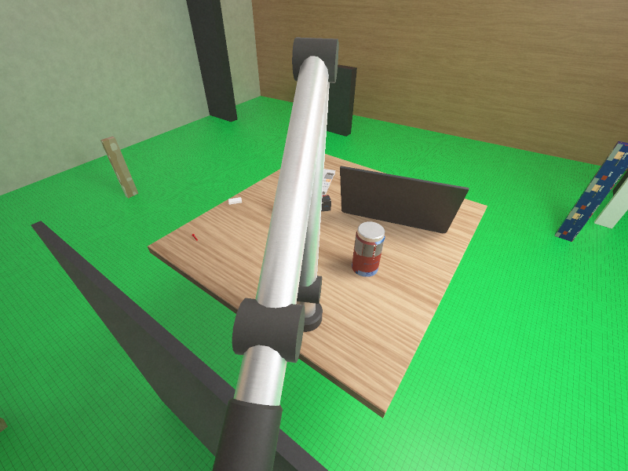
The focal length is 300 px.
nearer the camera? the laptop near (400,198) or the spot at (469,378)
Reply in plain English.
Of the two, the laptop near (400,198) and the spot at (469,378), the one nearest the camera is the laptop near (400,198).
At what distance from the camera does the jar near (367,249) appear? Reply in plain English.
The jar near (367,249) has a depth from the camera of 76.0 cm.
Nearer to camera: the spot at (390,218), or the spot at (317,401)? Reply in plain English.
Comparing how far the spot at (390,218) and the spot at (317,401) are from the camera, the nearer is the spot at (390,218).
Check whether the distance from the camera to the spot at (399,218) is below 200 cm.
yes
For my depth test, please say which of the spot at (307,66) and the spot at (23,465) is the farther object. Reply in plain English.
Comparing how far the spot at (307,66) and the spot at (23,465) are from the camera, the farther is the spot at (23,465).
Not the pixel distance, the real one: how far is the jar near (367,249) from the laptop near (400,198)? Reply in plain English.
A straight line from the jar near (367,249) to the laptop near (400,198) would be 23.7 cm long.
